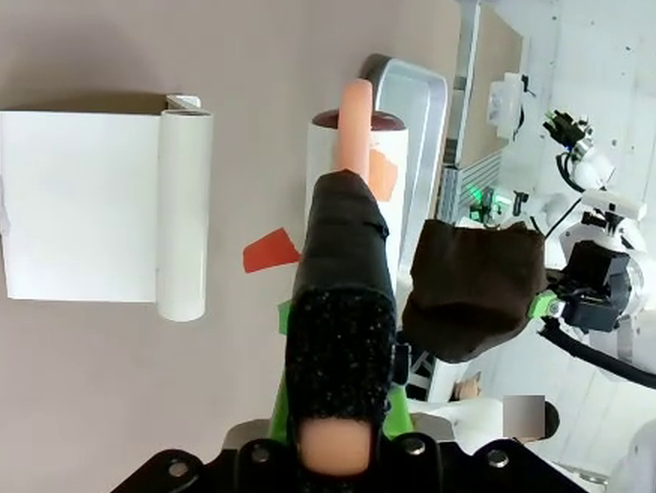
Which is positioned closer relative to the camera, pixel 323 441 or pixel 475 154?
pixel 323 441

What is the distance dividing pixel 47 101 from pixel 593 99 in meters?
4.09

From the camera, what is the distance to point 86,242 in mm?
264

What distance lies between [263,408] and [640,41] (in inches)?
155.73

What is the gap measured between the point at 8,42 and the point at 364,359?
9.49 inches

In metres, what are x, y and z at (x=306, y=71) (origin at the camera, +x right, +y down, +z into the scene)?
(-0.019, -0.165, 0.497)

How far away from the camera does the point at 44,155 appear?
24.4cm

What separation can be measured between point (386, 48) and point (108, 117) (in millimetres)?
490

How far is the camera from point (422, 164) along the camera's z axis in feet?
2.91

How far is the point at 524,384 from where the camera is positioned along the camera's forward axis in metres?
4.16

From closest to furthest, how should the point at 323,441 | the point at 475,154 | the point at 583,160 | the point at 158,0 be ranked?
1. the point at 323,441
2. the point at 158,0
3. the point at 583,160
4. the point at 475,154

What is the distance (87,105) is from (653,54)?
4115mm

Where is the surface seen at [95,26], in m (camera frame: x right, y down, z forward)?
(-0.131, -0.123, 0.271)

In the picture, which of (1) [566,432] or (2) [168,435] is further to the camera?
(1) [566,432]

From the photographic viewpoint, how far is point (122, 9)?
0.28 m

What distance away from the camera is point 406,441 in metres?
0.11

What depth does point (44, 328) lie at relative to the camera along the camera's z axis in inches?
11.57

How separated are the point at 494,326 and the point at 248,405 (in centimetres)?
26.6

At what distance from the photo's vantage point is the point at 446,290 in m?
0.50

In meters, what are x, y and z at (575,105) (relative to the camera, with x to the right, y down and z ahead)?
(1.864, -1.018, 3.697)

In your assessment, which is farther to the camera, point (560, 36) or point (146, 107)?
point (560, 36)

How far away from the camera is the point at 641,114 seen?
11.297 ft

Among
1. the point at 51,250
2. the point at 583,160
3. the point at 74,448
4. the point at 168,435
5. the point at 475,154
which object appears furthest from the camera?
the point at 475,154
